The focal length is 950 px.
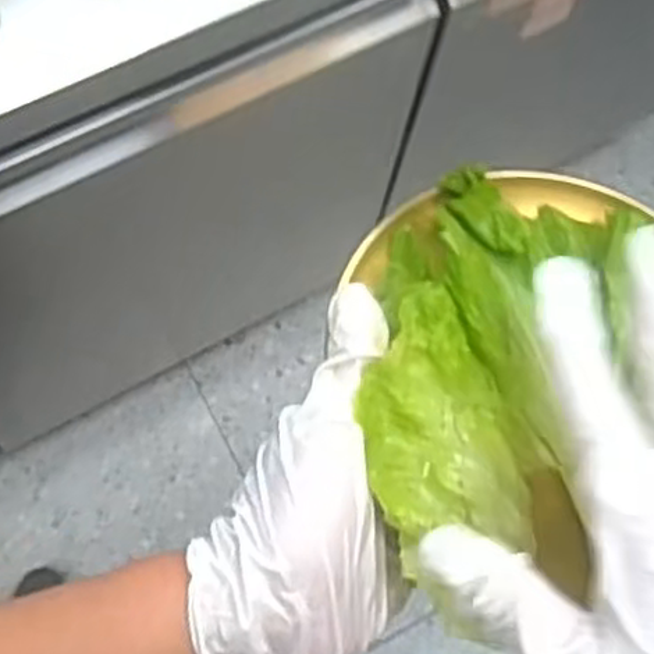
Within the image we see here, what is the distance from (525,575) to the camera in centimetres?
31.3

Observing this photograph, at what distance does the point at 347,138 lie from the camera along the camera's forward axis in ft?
4.28

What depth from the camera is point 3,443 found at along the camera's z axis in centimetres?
129.3

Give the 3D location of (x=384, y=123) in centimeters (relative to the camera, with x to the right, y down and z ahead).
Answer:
(7.9, -27.9, 129.1)

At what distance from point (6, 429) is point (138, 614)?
103.8cm

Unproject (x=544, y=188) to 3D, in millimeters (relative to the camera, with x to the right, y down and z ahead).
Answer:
(91, -59, 409)

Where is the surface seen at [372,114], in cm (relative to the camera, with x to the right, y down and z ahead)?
(6.2, -29.0, 128.8)

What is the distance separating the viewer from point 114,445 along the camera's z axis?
4.446 feet

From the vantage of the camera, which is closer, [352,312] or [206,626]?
[206,626]

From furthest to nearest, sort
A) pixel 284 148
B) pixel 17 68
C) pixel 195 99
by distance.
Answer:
pixel 284 148 > pixel 195 99 > pixel 17 68

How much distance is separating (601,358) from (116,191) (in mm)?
1028

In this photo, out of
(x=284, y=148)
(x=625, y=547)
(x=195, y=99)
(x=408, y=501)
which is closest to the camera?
(x=625, y=547)

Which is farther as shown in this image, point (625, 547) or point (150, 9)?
point (150, 9)

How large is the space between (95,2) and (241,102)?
174 millimetres

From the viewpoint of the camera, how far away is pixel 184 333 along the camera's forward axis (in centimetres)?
136.3

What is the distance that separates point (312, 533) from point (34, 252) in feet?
3.30

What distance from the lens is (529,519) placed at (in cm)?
36.3

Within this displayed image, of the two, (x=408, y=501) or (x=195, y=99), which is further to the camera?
(x=195, y=99)

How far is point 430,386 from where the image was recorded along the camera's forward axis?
35.6 cm

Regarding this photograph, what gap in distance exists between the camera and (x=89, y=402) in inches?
52.46

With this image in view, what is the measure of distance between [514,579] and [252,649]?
0.09 metres

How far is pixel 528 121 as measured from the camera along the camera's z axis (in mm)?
1375

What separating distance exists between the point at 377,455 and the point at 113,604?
0.334ft
